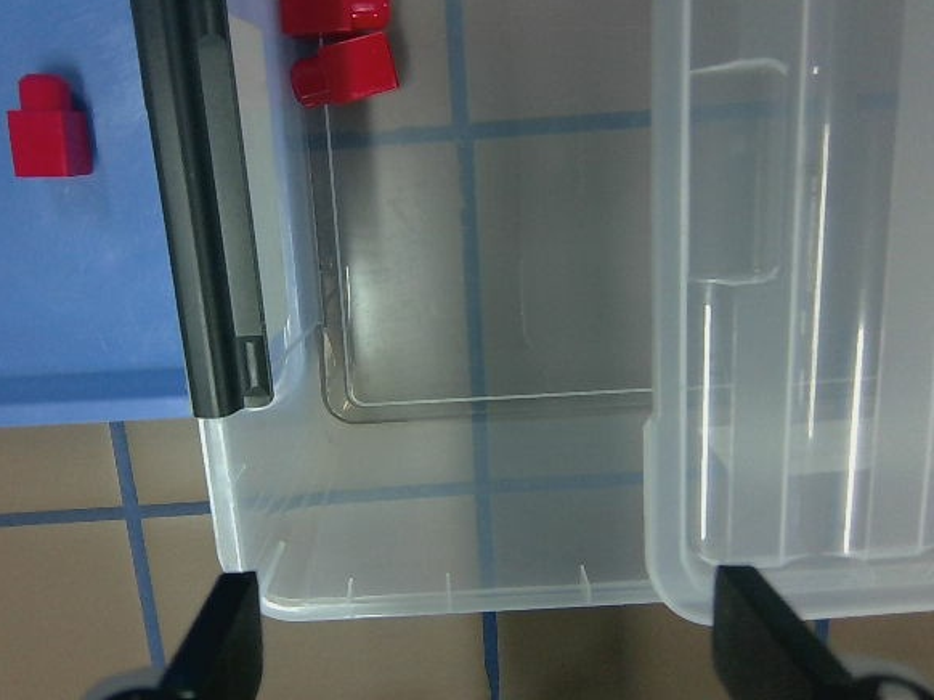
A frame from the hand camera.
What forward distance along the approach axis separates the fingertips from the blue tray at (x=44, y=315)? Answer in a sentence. It's 31.0 centimetres.
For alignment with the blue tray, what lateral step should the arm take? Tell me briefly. 25.4 centimetres to the left, more or less.
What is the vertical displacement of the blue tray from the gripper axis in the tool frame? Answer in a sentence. Move 2.4 centimetres up.
